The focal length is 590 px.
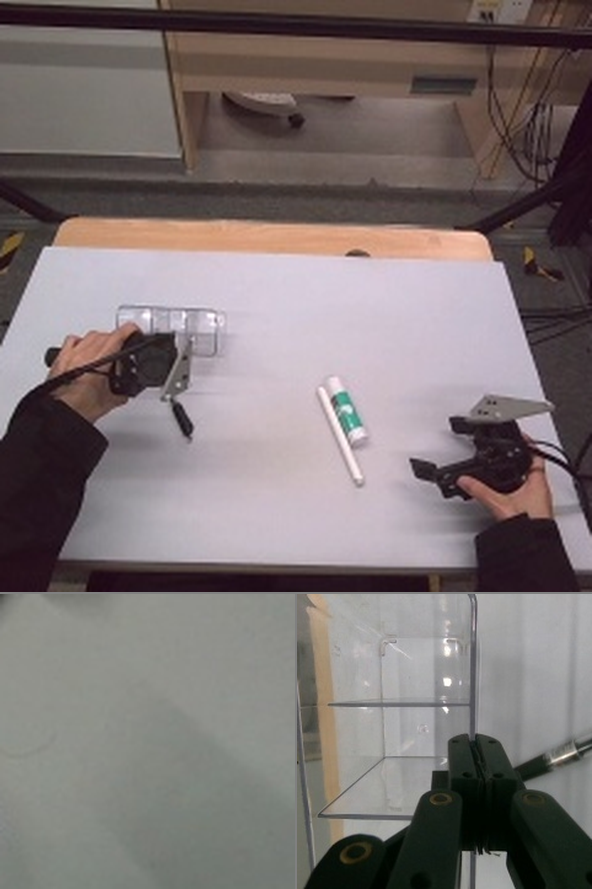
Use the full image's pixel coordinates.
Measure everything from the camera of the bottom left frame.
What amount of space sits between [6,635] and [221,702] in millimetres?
64

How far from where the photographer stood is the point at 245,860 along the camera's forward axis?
0.374ft

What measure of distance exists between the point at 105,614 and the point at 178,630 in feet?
0.070

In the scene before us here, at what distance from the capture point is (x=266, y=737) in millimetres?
124

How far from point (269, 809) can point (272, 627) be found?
0.045 metres

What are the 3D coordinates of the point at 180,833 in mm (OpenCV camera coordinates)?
(7, 18, 120)

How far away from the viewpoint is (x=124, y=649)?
0.476 feet

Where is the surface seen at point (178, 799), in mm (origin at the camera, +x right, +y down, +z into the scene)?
(7, 12, 124)

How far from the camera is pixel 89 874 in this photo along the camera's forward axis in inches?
4.82

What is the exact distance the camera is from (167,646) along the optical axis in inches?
5.59

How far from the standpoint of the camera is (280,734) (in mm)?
123

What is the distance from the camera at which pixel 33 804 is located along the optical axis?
0.133 meters

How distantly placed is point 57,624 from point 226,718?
0.055 m

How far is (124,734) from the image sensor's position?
0.441 feet

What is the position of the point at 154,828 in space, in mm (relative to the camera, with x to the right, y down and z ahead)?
(2, 18, 122)

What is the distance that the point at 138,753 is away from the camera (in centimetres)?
13.1
